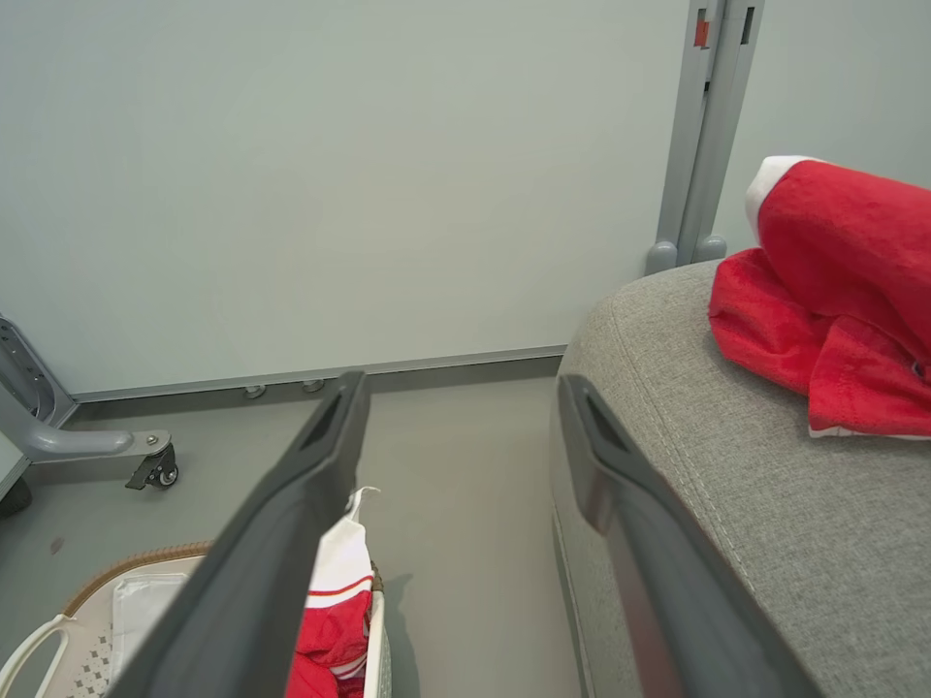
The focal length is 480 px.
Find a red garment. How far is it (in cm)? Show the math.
Pixel: (893, 306)
Endpoints: (881, 433), (912, 186)
Size in pixels = sqrt((912 - 881)^2 + (433 - 186)^2) = 249 px
Real size ≈ 10.5 cm
Distance = focal length * real size / size in pixels = 480 * 10.5 / 249 = 20.2 cm
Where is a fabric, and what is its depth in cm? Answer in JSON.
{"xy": [888, 539], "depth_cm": 18.1}
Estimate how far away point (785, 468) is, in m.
0.219
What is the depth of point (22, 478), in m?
0.708
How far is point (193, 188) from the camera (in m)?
0.578
